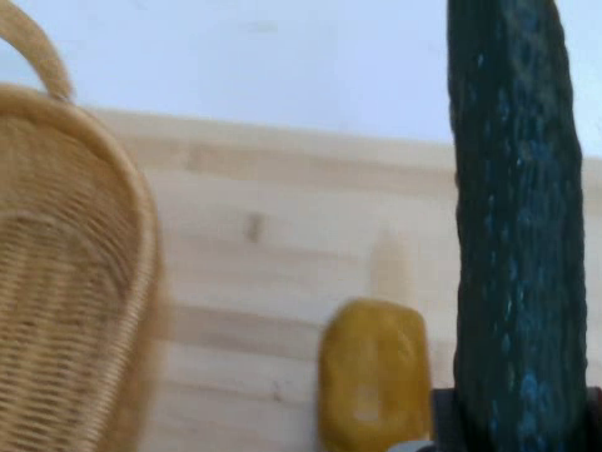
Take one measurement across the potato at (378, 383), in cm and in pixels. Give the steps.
Actual span ≈ 5.6 cm
Opposite edges: (318, 383), (431, 383)
Apparent span = 431 - 318 = 113 px
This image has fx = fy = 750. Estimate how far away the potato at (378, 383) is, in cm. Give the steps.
Distance from the camera = focal length × actual span / apparent span = 750 × 5.6 / 113 = 37.2 cm
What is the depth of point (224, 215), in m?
0.475
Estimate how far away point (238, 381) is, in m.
0.422
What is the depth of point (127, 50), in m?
0.555
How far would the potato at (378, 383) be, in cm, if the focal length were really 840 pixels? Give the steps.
Distance from the camera = focal length × actual span / apparent span = 840 × 5.6 / 113 = 41.6 cm
